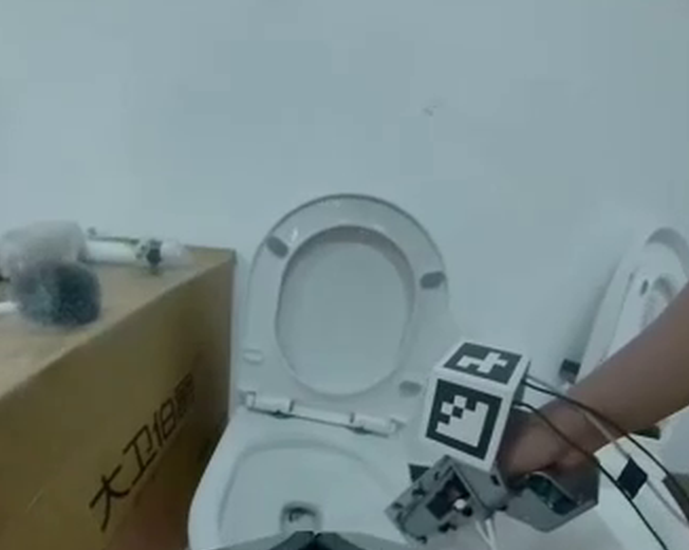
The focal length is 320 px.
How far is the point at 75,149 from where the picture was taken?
2.471ft

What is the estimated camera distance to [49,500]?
0.619ft

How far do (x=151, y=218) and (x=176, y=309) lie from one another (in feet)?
1.403

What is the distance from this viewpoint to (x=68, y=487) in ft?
0.723

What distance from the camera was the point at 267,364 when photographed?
1.868 feet

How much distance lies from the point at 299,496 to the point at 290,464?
8.8 cm

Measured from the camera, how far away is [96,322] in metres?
0.311

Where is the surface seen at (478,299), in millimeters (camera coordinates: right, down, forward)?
(352, 52, 831)

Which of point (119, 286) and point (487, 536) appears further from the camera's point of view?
point (487, 536)

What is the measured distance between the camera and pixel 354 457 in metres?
0.565

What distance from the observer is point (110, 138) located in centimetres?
75.3

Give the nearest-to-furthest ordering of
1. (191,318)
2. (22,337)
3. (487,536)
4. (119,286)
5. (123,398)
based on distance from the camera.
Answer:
(22,337) < (123,398) < (119,286) < (191,318) < (487,536)

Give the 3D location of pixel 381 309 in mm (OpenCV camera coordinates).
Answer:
(67, 61, 578)

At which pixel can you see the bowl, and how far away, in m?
[301,472], 0.577 m

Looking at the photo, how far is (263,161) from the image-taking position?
77.2 cm

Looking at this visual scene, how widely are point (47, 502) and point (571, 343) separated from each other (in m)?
1.189

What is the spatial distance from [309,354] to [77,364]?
0.397 metres

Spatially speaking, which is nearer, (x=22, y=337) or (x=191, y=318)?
(x=22, y=337)
